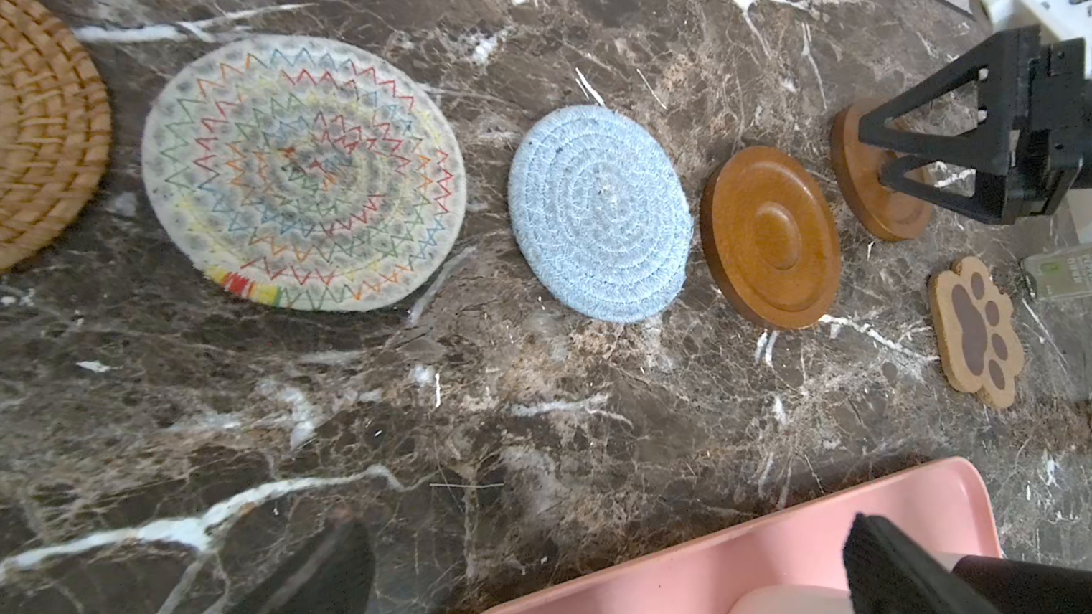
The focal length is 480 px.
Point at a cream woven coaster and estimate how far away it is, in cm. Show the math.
Location: (305, 171)
Endpoints: (298, 309), (310, 36)
Apparent size = √((310 − 298)² + (309 − 36)²) = 273 px
True size ≈ 10.2 cm
Depth = focal length × true size ÷ apparent size = 480 × 10.2 ÷ 273 = 17.9 cm
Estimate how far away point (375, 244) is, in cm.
19.0
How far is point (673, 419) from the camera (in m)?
0.25
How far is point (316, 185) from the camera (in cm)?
18.4
